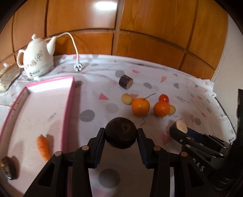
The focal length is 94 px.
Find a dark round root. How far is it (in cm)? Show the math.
Position in the image: (121, 132)
Edges: (116, 148), (124, 117)
Size in the image = √((124 − 116)² + (148 − 117)²) = 32 px
Actual size ≈ 3.9 cm
Depth = focal length × actual size ÷ size in the image = 94 × 3.9 ÷ 32 = 11.5 cm
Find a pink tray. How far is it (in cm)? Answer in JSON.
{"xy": [69, 106], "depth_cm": 16.4}
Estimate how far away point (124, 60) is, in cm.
39.0
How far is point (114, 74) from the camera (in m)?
0.29
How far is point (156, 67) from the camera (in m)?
0.41
